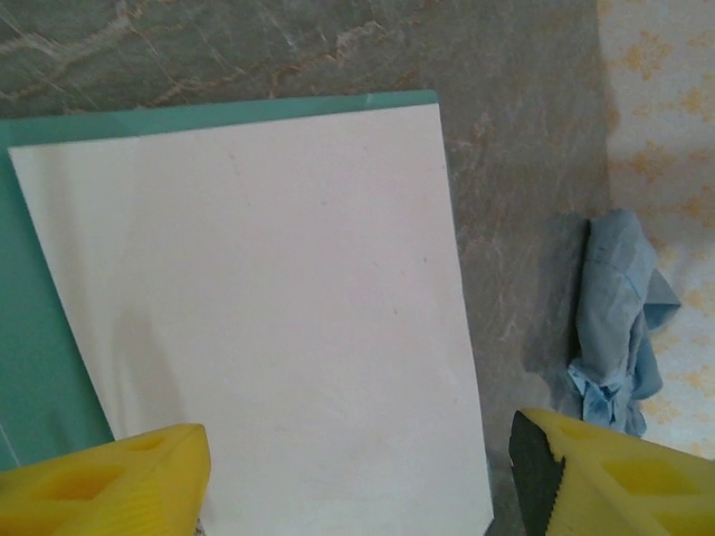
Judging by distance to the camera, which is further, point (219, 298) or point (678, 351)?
point (678, 351)

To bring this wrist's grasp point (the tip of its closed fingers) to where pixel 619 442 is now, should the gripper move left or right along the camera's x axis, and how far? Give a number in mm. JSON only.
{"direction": "right", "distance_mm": 44}

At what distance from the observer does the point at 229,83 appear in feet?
0.508

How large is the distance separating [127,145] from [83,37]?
0.030 meters

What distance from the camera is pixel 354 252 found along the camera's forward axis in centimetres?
20.5

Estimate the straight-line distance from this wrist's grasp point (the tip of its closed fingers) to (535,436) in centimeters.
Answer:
3.5

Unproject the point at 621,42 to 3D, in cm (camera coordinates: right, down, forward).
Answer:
(35.1, -29.5, 56.7)

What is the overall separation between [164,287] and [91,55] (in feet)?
0.227

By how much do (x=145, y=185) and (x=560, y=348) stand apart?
426 millimetres

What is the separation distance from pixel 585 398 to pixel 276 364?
442 mm

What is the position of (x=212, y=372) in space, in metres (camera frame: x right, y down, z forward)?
(-0.048, 0.036, 0.151)

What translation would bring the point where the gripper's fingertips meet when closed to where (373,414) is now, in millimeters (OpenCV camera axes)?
(10, 38, 124)

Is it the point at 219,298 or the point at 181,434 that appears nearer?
the point at 181,434

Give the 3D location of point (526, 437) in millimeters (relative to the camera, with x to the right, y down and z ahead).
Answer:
(33, 32, 83)

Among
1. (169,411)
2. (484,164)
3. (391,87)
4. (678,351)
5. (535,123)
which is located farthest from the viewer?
(678,351)

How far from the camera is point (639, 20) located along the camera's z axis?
548mm

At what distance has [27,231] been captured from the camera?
0.112m

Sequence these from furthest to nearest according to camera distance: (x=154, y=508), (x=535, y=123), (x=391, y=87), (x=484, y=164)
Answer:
(x=535, y=123) > (x=484, y=164) > (x=391, y=87) > (x=154, y=508)

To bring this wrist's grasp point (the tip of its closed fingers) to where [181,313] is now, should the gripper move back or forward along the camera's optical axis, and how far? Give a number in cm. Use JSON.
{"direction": "forward", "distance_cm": 4.9}

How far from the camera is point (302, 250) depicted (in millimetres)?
180

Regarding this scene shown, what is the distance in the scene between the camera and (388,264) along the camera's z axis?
0.224 metres

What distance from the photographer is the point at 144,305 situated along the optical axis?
0.133 m

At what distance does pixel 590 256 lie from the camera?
0.474 m

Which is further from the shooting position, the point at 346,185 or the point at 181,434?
the point at 346,185

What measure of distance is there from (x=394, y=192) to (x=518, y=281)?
0.581 feet

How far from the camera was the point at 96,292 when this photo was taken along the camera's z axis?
123 millimetres

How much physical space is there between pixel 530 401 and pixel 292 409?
27.8cm
